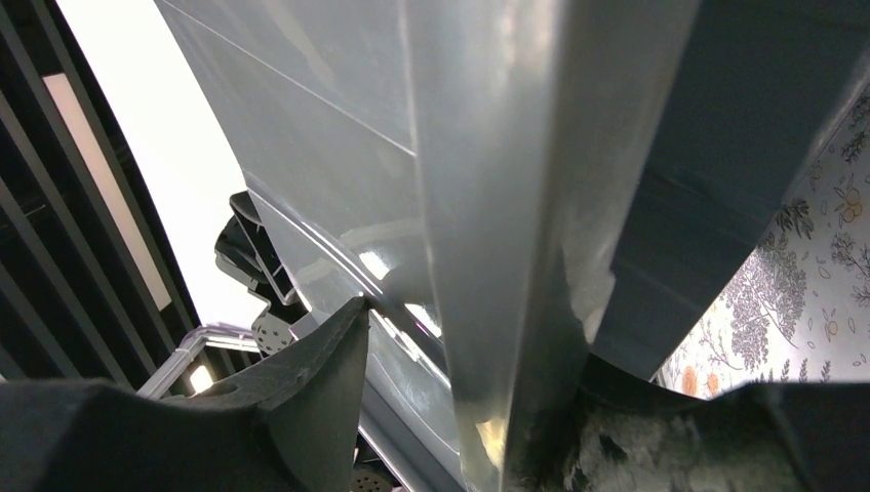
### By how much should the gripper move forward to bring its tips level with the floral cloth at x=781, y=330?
Approx. 2.6 in.

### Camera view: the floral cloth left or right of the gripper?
Right.

